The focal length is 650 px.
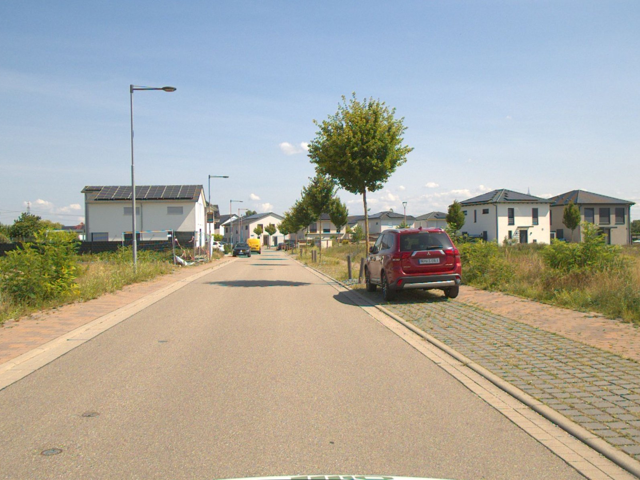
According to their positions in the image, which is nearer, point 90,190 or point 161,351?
point 161,351

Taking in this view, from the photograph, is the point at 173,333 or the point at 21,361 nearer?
the point at 21,361

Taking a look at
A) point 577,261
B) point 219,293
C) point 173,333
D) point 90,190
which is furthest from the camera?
point 90,190

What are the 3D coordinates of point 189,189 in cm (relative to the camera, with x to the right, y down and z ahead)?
(-1425, -525, 7042)

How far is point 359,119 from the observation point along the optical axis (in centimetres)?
2093

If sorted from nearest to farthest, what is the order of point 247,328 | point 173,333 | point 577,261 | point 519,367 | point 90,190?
point 519,367, point 173,333, point 247,328, point 577,261, point 90,190

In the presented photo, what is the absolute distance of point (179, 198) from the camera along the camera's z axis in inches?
2683

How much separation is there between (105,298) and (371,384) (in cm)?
1095

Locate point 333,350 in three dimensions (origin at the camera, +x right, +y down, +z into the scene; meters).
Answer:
(0.19, 1.45, 8.91)

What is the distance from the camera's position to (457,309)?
1322cm

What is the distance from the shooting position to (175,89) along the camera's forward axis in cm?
2237

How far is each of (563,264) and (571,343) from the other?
8.20 m

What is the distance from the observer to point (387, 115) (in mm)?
21646

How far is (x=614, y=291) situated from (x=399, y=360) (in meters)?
6.38

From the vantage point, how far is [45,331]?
10440mm

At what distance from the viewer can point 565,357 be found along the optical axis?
8044mm

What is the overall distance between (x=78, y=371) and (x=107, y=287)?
10819mm

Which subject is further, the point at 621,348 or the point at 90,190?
the point at 90,190

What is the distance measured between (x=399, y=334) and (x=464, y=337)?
1.10 metres

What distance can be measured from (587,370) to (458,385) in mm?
1628

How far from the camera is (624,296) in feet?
37.4

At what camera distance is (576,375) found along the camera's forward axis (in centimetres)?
709

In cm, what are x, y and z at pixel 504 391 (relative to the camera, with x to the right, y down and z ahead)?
(188, 147, 663)
